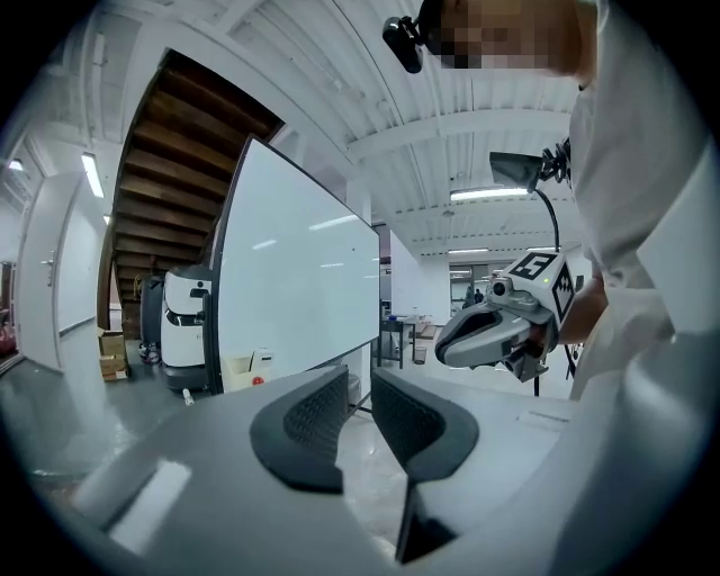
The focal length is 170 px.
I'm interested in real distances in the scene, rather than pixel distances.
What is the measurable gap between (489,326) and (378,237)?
53.65 inches

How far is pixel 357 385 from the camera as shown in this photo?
5.303ft

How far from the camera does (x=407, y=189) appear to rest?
242.0 centimetres

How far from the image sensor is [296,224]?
2.161 ft

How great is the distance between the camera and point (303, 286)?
2.272ft

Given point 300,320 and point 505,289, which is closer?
point 505,289

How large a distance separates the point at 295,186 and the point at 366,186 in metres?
1.61

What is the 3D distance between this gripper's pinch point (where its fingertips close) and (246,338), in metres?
0.51

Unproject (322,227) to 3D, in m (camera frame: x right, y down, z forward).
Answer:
(-0.181, -0.278, 0.801)

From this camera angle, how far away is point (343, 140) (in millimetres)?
1485

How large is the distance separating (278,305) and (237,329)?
0.17 metres

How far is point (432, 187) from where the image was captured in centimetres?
230.3

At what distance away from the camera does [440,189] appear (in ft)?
7.62

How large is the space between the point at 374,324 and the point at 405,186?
2195mm

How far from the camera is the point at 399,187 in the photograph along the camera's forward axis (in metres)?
2.38

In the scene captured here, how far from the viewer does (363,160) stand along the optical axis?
187.7 cm

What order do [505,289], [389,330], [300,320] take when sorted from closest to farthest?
[505,289] → [300,320] → [389,330]

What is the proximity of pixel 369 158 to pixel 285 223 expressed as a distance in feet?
6.09

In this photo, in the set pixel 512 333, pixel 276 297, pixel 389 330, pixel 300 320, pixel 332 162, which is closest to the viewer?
pixel 512 333

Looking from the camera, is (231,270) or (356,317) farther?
(356,317)

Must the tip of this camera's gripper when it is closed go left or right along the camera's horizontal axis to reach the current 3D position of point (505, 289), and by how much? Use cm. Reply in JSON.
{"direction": "right", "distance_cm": 16.9}

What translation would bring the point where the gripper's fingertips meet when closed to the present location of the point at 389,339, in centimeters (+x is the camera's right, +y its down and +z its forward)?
(44.0, 75.1, 229.5)

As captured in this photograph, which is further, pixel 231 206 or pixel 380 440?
pixel 380 440

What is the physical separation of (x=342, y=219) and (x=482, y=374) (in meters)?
2.86

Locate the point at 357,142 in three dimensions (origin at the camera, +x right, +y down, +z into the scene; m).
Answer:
(-0.022, -1.556, 1.541)

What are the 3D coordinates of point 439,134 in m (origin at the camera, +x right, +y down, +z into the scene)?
(0.747, -1.404, 1.193)

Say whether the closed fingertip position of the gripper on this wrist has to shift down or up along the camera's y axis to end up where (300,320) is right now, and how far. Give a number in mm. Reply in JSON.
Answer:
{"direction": "down", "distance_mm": 94}
